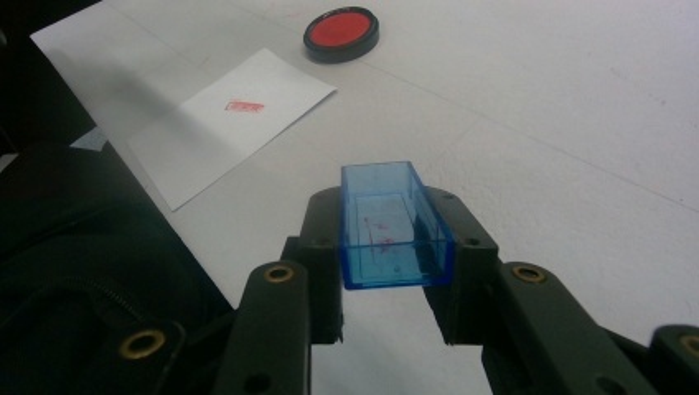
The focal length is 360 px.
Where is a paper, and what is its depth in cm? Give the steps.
Pixel: (201, 139)
Opposite edges: (150, 176), (299, 71)
Apparent size = √((299 - 150)² + (176 - 71)²) = 182 px
Actual size ≈ 15.0 cm
Distance from the camera = focal length · actual size / apparent size = 360 · 15.0 / 182 = 29.7 cm
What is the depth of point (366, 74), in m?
0.295
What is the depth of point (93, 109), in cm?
34.7
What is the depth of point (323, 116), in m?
0.275
